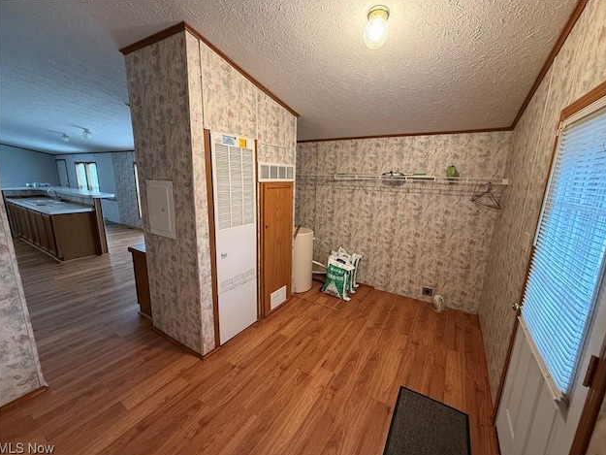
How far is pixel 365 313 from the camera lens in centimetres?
294

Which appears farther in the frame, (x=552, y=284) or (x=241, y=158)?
(x=241, y=158)

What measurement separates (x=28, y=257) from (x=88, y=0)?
5049 mm

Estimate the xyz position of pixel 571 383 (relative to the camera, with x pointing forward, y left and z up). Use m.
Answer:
(0.87, -0.97, -0.56)

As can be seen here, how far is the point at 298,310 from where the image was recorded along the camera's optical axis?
297 cm

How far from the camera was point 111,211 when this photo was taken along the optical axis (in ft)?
24.6

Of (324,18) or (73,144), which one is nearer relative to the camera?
(324,18)

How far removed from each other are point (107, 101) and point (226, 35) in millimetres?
2537

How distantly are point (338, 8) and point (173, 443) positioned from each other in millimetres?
2723

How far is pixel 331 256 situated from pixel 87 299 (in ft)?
10.3

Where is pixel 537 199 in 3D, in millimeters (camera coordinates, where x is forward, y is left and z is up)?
(1471, -1427, 171)

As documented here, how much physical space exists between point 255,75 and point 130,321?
9.18 ft

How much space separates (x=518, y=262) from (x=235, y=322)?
2.36 metres

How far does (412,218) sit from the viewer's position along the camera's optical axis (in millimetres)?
3174

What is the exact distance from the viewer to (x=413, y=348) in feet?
7.68

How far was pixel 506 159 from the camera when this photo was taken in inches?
103

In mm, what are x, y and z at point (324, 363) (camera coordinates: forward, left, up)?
(2140, -191, -1196)

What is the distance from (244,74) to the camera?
6.91 ft

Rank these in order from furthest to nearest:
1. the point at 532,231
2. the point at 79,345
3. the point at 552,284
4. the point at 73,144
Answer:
the point at 73,144 > the point at 79,345 > the point at 532,231 > the point at 552,284

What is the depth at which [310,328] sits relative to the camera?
2.62 metres

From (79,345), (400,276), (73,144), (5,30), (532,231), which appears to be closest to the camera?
(532,231)

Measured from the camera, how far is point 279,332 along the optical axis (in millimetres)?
2540

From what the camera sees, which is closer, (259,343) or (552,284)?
(552,284)
